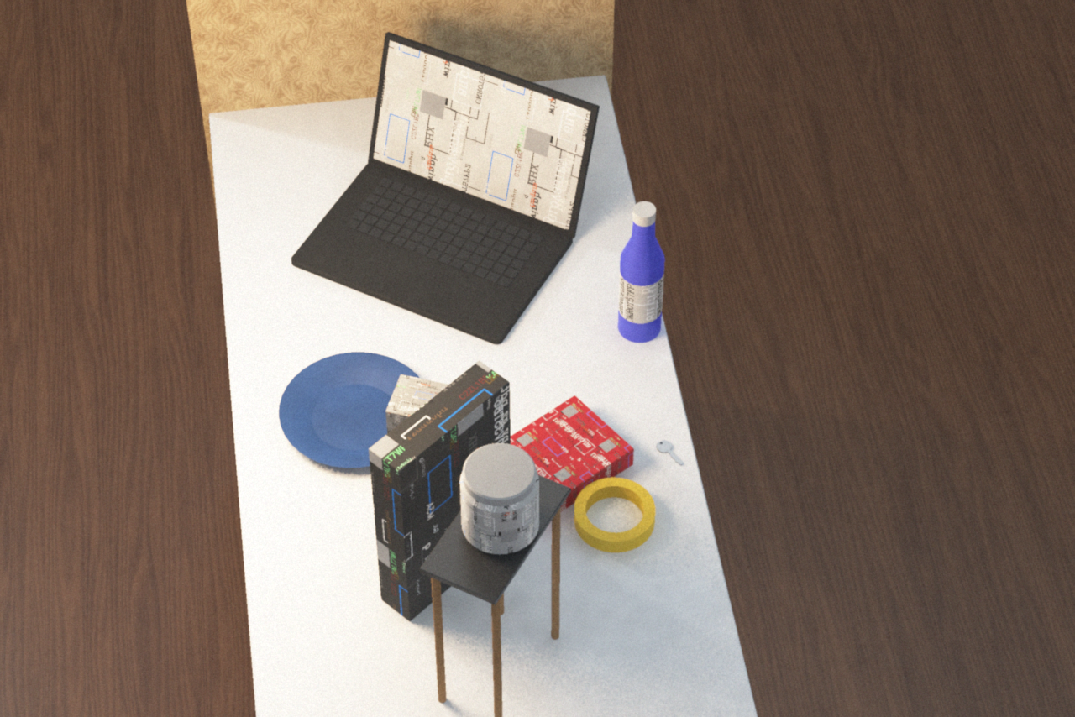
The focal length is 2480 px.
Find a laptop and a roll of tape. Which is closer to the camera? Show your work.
Laptop: pixel (458, 192), depth ≈ 359.7 cm
Roll of tape: pixel (614, 538), depth ≈ 317.1 cm
Compare the depths: 317.1 < 359.7
Answer: roll of tape
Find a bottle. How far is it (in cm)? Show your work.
Location: (641, 279)
Edges: (620, 271), (664, 273)
Size in pixels = √((664 − 620)² + (273 − 271)²) = 44 px
Physical size ≈ 5.9 cm
Depth = focal length × physical size ÷ size in pixels = 2480 × 5.9 ÷ 44 = 332.5 cm
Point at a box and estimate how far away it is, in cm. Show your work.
Location: (430, 478)
Edges: (378, 569), (480, 362)
Size in pixels = √((480 − 378)² + (569 − 362)²) = 231 px
Physical size ≈ 29.7 cm
Depth = focal length × physical size ÷ size in pixels = 2480 × 29.7 ÷ 231 = 318.9 cm
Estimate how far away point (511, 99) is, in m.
3.49
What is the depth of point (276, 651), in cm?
308.5
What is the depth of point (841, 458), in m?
4.27
